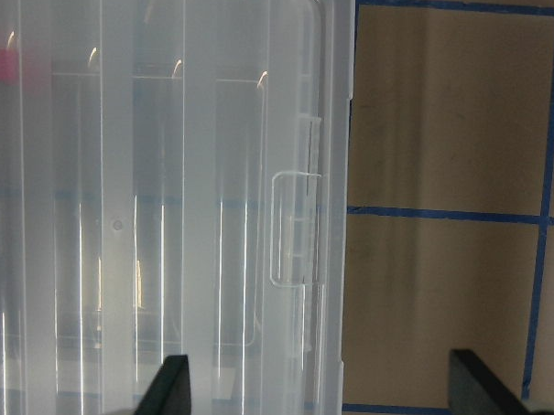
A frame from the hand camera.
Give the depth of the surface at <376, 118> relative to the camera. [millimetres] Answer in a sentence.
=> Along the camera's viewing axis, the surface at <376, 118> is 486 mm out.
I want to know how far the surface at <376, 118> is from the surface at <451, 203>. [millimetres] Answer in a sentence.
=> The distance of the surface at <376, 118> from the surface at <451, 203> is about 132 mm.
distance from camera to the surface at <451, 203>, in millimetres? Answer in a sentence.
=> By my estimate, the surface at <451, 203> is 491 mm from the camera.
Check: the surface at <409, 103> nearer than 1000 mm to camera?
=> Yep.
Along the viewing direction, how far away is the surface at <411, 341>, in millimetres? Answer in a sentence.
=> The distance between the lens and the surface at <411, 341> is 503 mm.
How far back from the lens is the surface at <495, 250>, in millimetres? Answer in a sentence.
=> By my estimate, the surface at <495, 250> is 494 mm from the camera.
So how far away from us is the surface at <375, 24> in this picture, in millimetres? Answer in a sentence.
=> By my estimate, the surface at <375, 24> is 478 mm from the camera.
